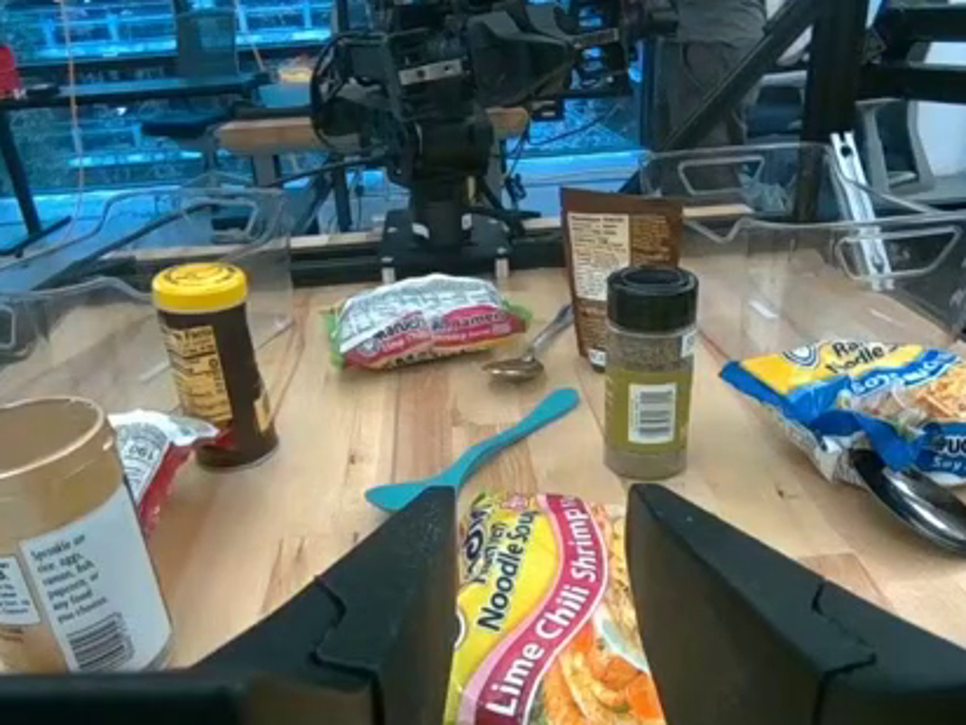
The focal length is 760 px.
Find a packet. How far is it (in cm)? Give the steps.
Location: (434, 317)
Opposite edges: (329, 337), (504, 302)
Size in pixels = sqrt((504 - 329)**2 + (337 - 302)**2) = 178 px
Actual size ~ 12.8 cm
Depth = focal length * actual size / size in pixels = 760 * 12.8 / 178 = 54.7 cm
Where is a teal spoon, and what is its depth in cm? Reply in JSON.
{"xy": [376, 496], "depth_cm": 37.7}
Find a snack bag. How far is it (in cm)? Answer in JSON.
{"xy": [960, 423], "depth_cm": 35.9}
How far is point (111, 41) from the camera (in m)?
4.074
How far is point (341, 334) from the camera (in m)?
0.545
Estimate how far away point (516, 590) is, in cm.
26.9
